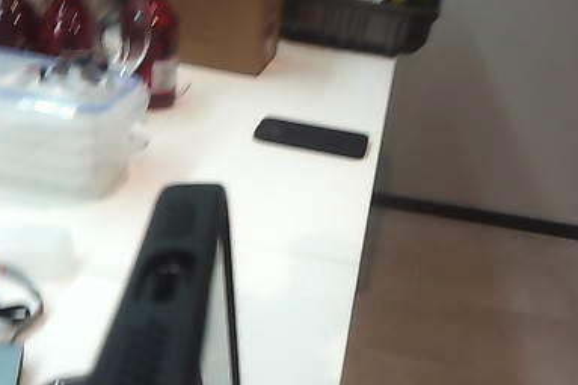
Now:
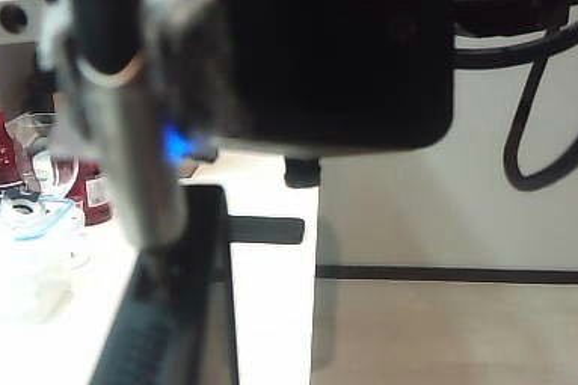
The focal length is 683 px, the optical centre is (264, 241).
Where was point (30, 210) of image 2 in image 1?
[97, 81]
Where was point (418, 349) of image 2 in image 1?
[456, 289]
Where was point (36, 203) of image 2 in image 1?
[103, 74]
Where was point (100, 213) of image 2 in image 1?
[163, 98]
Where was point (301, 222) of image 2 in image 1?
[364, 138]
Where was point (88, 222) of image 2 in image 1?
[150, 105]
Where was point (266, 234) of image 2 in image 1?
[328, 144]
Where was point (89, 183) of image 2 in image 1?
[156, 65]
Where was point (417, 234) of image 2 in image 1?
[475, 174]
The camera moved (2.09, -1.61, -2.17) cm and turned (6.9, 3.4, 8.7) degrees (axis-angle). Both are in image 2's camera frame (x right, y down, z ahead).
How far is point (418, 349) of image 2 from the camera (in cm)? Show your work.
Same point in image 1: (456, 289)
Lens distortion: small
Corrected for the turn = (456, 289) rotated by (-6.9, -3.4, -8.7) degrees = (427, 344)
Disparity in x = 427 - 418 = 9 px, too small to triangulate
Depth ~ 207.2 cm
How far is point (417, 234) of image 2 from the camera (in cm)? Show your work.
Same point in image 1: (475, 174)
Lens distortion: small
Corrected for the turn = (475, 174) rotated by (-6.9, -3.4, -8.7) degrees = (424, 229)
Disparity in x = 424 - 417 = 7 px, too small to triangulate
Depth ~ 236.5 cm
